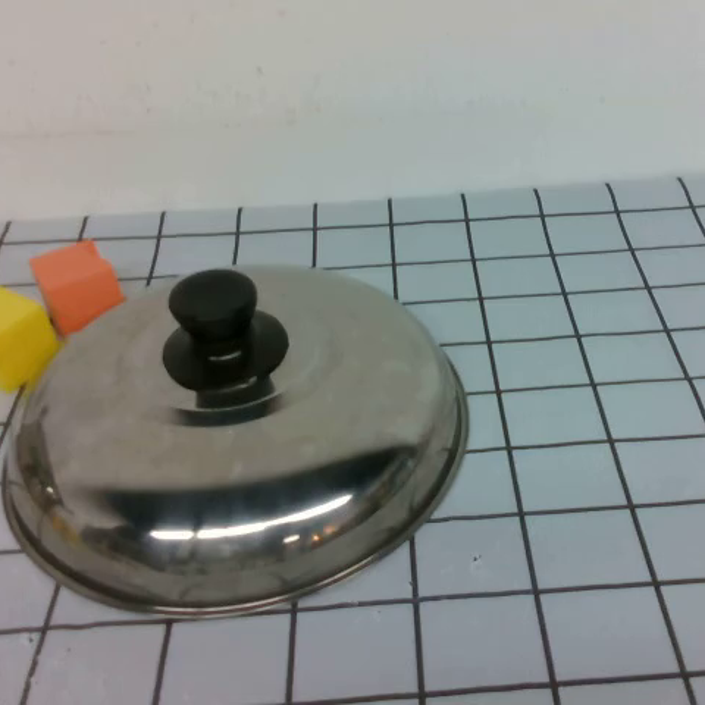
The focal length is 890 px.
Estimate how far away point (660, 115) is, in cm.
56.9
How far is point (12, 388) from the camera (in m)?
0.452
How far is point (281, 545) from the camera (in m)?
0.355
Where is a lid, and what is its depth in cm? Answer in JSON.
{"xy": [223, 461], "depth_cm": 36.4}
